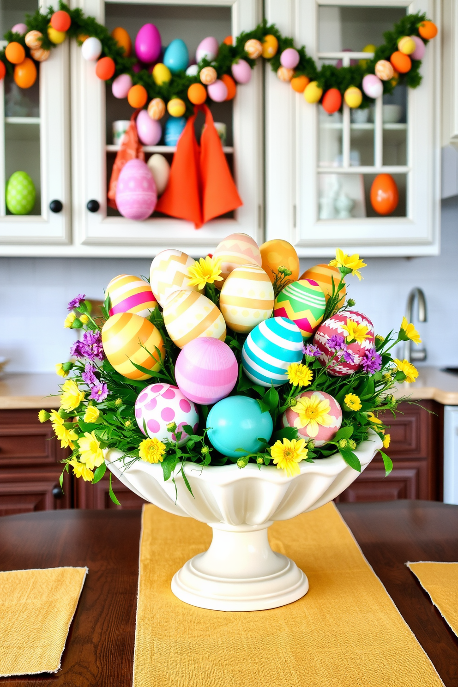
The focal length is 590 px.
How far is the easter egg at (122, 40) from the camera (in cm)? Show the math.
Edges: (113, 28), (129, 55)
Actual size ≈ 9.9 cm
Size in pixels = √((129 - 113)² + (55 - 28)²) = 31 px
Distance from the camera = focal length · actual size / size in pixels = 590 · 9.9 / 31 = 188.4 cm
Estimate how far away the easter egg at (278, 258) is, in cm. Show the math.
Edges: (272, 239), (272, 284)
Actual size ≈ 5.7 cm
Size in pixels = 284 - 239 = 45 px
Distance from the camera = focal length · actual size / size in pixels = 590 · 5.7 / 45 = 74.7 cm
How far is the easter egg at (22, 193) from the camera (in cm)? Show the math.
Edges: (20, 170), (20, 214)
Actual size ≈ 14.3 cm
Size in pixels = 214 - 170 = 44 px
Distance from the camera = focal length · actual size / size in pixels = 590 · 14.3 / 44 = 191.8 cm
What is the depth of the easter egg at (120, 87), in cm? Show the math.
Edges: (122, 73), (122, 98)
Actual size ≈ 7.9 cm
Size in pixels = 98 - 73 = 25 px
Distance from the camera = focal length · actual size / size in pixels = 590 · 7.9 / 25 = 186.4 cm
